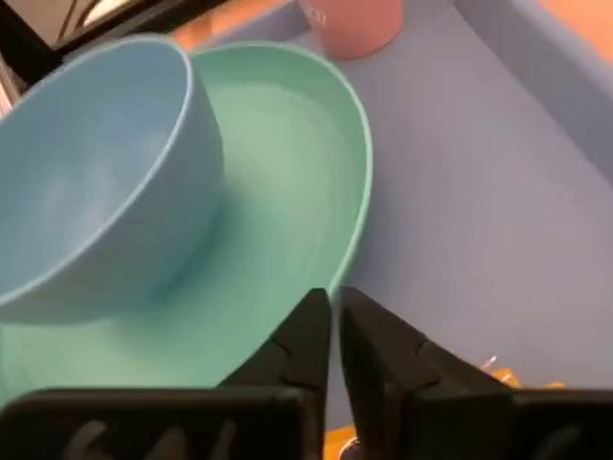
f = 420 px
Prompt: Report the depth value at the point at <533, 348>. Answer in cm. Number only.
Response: 14.0

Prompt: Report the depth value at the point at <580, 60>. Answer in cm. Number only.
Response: 17.0

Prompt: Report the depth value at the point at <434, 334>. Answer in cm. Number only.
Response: 15.4

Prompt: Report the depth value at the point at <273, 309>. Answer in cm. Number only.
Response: 17.6

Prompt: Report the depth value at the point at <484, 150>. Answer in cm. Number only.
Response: 18.6

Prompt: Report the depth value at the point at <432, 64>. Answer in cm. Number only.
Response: 22.5

